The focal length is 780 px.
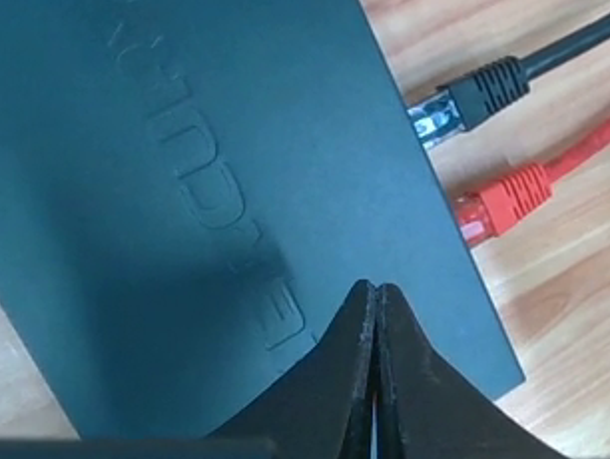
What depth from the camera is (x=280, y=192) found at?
176 millimetres

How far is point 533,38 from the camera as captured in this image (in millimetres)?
217

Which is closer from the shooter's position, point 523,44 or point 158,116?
point 158,116

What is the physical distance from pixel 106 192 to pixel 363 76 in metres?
0.063

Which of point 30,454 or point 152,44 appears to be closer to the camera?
point 30,454

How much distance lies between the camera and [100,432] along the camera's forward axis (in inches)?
6.76

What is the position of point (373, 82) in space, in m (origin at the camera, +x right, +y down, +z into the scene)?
(0.016, -0.034, 0.180)

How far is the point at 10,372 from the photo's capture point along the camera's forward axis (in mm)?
191

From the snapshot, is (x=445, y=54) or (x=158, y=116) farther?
(x=445, y=54)

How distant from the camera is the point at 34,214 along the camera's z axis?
0.537ft

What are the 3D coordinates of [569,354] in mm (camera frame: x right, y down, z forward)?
(80, 38, 230)

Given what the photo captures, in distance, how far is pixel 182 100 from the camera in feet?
0.554

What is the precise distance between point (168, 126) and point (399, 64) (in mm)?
70

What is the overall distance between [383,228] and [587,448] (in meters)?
0.109

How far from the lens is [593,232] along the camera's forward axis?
0.747 ft

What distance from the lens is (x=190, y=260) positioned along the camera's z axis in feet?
0.567

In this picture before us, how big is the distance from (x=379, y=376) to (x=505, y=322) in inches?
5.03

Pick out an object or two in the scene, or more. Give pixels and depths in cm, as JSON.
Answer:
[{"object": "switch", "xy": [130, 100], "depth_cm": 16.6}]
